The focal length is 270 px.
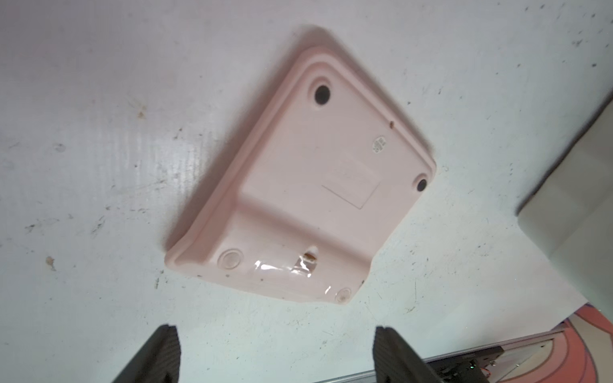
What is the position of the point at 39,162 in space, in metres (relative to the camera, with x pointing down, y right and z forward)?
(-0.012, -0.116, 0.109)

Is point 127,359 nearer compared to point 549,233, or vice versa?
point 127,359

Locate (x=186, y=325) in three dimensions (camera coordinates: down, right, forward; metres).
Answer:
(0.098, -0.094, 0.205)

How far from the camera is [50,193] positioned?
118mm

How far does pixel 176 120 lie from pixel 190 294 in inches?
4.81

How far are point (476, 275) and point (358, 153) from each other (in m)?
0.256

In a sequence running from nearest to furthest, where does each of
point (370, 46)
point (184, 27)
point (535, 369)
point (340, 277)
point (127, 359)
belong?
point (184, 27) → point (370, 46) → point (340, 277) → point (127, 359) → point (535, 369)

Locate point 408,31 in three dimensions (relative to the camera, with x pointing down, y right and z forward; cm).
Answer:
(-7.1, 4.8, 13.1)

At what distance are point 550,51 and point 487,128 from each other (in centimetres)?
4.8

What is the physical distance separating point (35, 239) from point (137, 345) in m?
0.115

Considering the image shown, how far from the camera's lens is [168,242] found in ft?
0.511

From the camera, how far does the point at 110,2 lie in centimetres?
8.9

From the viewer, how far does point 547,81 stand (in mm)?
178

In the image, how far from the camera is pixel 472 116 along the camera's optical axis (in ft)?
0.574

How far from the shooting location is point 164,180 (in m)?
0.133

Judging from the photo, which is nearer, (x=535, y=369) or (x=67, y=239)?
(x=67, y=239)

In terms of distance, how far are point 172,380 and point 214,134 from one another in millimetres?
95

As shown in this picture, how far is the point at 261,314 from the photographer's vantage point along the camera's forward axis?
228mm

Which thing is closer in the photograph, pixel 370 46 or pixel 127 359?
pixel 370 46

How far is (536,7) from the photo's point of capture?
146 mm

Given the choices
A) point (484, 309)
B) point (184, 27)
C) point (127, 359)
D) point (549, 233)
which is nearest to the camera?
point (184, 27)

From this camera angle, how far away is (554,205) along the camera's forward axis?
0.745 ft

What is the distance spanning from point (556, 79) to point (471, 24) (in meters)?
0.087
